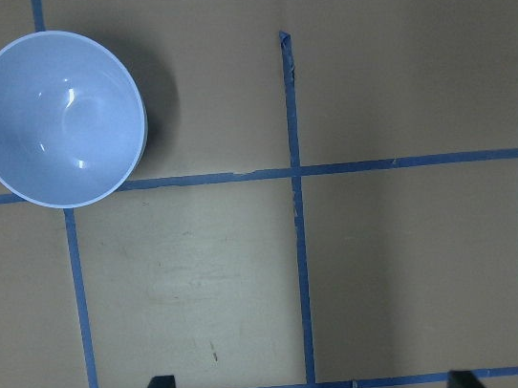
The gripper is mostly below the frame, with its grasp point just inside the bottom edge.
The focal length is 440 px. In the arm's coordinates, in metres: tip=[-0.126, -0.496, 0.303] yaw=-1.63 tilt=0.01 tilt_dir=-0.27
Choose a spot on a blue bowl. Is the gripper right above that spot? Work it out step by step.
Blue bowl: at (59, 113)
Spot straight below the gripper: (287, 248)
Error right in the image ~ -0.223 m
Error up in the image ~ 0.144 m
Image right, in the arm's axes = (cos(yaw), sin(yaw)) = (cos(-1.63), sin(-1.63)) = (-0.059, -0.998)
Image up, in the arm's axes = (-sin(yaw), cos(yaw)) = (0.998, -0.059)
Move = error right * image right + error up * image up = -0.223 * (-0.059, -0.998) + 0.144 * (0.998, -0.059) = (0.157, 0.214) m
Goal = tip + move = (-0.126, -0.496) + (0.157, 0.214) = (0.031, -0.282) m
Length of the move = sqrt(0.157**2 + 0.214**2) = 0.265 m
Lined up (within 0.02 m)? 0.265 >= 0.02, so no
